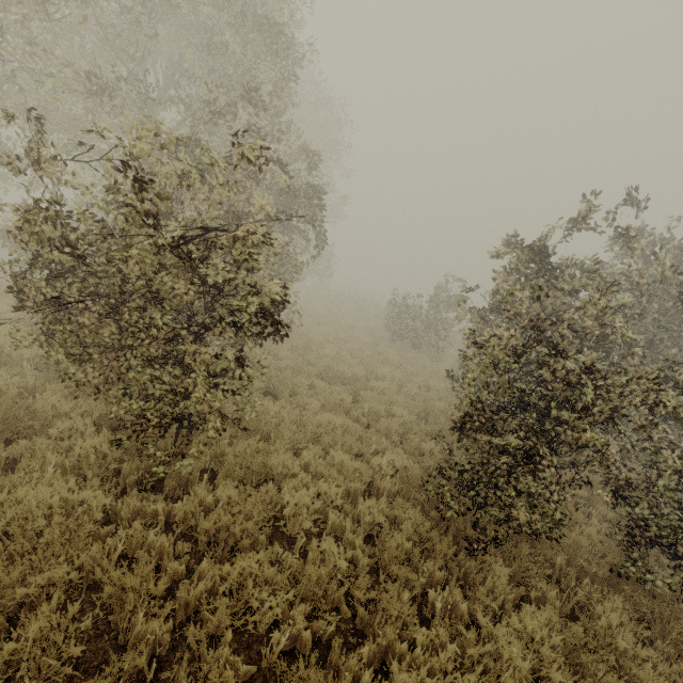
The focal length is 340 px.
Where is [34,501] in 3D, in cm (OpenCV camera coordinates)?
(-314, 163, 349)

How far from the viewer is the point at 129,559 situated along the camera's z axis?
3697 mm

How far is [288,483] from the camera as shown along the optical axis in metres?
5.27

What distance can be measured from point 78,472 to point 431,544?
4.84 meters

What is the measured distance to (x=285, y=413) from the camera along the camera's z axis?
739cm

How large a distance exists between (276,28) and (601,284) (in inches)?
349

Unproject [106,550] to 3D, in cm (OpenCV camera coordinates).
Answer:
(-243, 215, 353)

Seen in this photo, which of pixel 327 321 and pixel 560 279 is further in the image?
pixel 327 321

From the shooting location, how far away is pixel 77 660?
283 cm

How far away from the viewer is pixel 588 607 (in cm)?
473

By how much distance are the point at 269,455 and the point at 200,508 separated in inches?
63.5

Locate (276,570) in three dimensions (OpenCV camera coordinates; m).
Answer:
(-0.76, 2.71, 4.04)

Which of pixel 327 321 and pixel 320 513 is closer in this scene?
pixel 320 513

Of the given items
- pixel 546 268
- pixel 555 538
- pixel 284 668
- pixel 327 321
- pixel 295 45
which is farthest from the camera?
pixel 327 321

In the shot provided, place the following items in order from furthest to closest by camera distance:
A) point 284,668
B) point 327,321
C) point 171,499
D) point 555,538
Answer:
point 327,321 → point 171,499 → point 555,538 → point 284,668

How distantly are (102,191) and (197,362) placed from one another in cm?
843

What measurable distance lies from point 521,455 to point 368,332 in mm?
16624

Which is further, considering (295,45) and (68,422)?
(295,45)

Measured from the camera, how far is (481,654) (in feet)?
11.3

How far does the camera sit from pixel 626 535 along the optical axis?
16.4ft

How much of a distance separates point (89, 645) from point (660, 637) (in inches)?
258

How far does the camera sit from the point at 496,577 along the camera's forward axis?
4352 millimetres

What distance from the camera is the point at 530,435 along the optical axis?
4762 millimetres
